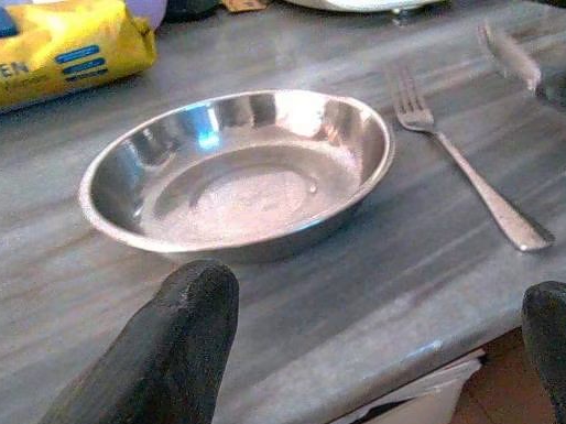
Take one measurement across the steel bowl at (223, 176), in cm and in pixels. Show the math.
Real span ≈ 15.0 cm
Edges: (84, 176), (382, 176)
Span in the image = 382 − 84 = 298 px
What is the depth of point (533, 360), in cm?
9.6
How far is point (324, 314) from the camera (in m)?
0.19
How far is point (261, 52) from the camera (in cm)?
44.5
